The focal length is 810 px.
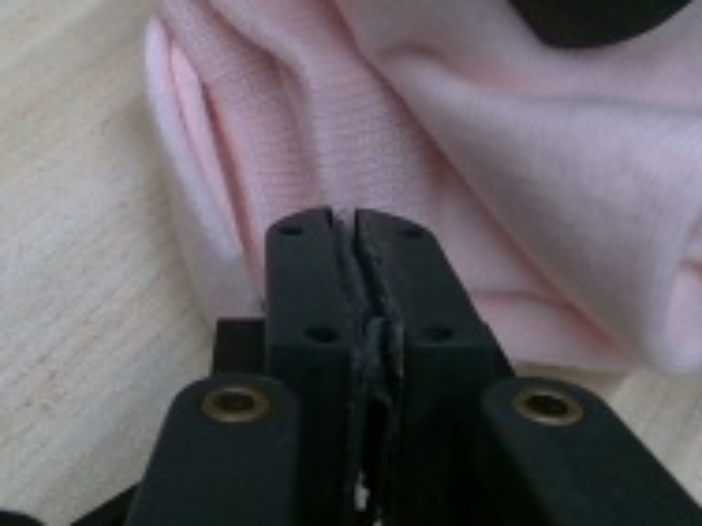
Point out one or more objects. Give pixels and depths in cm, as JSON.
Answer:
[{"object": "cloth", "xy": [580, 143], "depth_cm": 9.2}]

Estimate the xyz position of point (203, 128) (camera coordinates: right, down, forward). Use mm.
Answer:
(-18, -16, 96)

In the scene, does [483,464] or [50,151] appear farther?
[50,151]

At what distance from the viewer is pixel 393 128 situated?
97 mm

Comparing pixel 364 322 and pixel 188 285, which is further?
pixel 188 285

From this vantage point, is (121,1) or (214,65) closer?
(214,65)

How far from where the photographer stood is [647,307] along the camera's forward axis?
9.6cm

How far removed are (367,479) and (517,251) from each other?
42 millimetres

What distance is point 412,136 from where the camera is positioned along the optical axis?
0.099 m

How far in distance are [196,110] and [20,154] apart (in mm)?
42

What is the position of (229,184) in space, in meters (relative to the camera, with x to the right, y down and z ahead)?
(-0.015, -0.009, 0.097)

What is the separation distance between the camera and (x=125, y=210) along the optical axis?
0.397 feet

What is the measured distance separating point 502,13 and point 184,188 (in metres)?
0.041

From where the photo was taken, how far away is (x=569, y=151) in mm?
92

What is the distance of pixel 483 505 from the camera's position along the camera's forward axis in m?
0.063

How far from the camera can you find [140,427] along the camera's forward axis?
10.6cm

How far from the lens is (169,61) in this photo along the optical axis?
96mm
